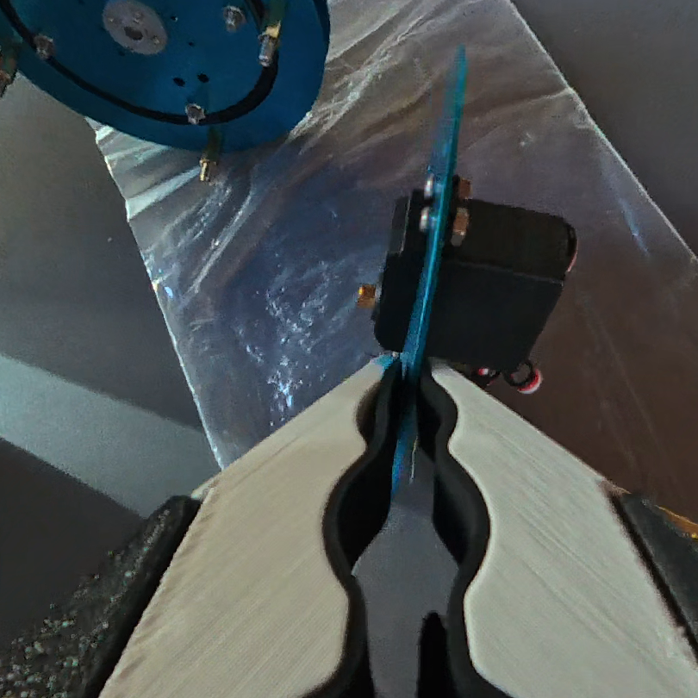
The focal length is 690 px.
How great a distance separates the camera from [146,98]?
27.0 centimetres

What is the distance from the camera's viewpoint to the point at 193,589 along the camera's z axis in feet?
0.26

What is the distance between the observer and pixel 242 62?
24.8cm

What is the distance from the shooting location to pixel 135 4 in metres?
0.24

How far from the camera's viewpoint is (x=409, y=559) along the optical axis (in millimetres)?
211
